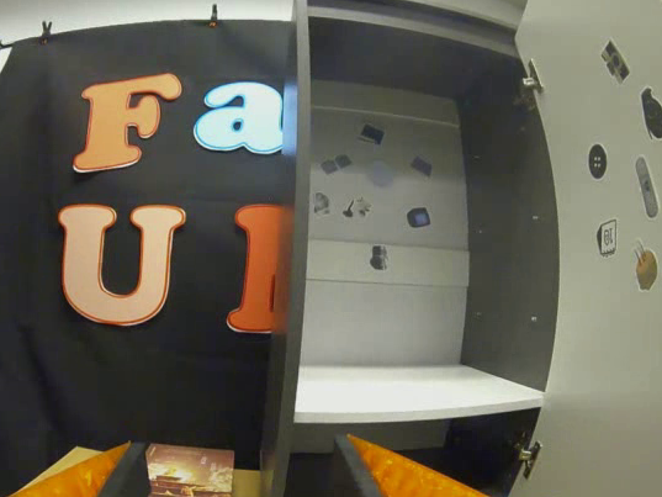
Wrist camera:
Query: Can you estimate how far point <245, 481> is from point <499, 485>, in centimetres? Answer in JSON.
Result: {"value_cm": 51.1}
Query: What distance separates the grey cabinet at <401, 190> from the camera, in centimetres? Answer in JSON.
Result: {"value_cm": 73.1}
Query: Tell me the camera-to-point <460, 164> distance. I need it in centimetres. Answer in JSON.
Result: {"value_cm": 76.4}
